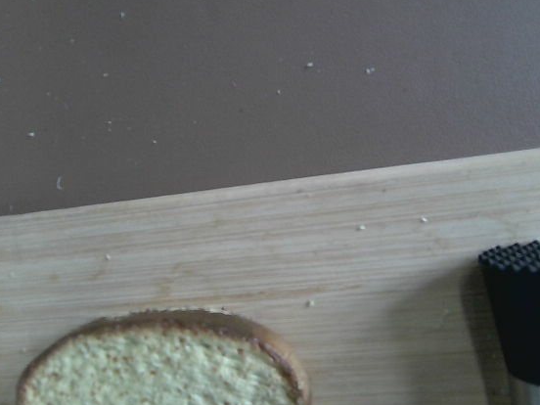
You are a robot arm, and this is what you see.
How far apart are the spot at pixel <346, 229> and the spot at pixel <509, 149> in real space, point to point? Measure in inches. Don't use digits.
Answer:
three inches
Compare the depth of the spot at pixel <4, 136> and the spot at pixel <109, 404>. Which is farther?
Answer:
the spot at pixel <4, 136>
What's the range from the camera to the spot at pixel <516, 194>? Measure in inches. Don't use digits.
Answer:
six inches
how far apart the spot at pixel <337, 403> and the spot at pixel <109, 404>
Measure in inches. Don't use digits.
Answer:
three inches
What distance separates the spot at pixel <341, 7> from the camera? Measure in inches. Don't use digits.
Answer:
seven inches
Any idea how far the spot at pixel <341, 7> is from the spot at pixel <4, 136>? Measure in inches. Don't use digits.
Answer:
six inches
What depth would a depth sensor at the camera report for the spot at pixel <346, 229>? Measure in inches. Don't use digits.
Answer:
six inches
Looking at this photo, what's the depth of the spot at pixel <337, 403>? Measure in inches. Don't use digits.
Answer:
six inches
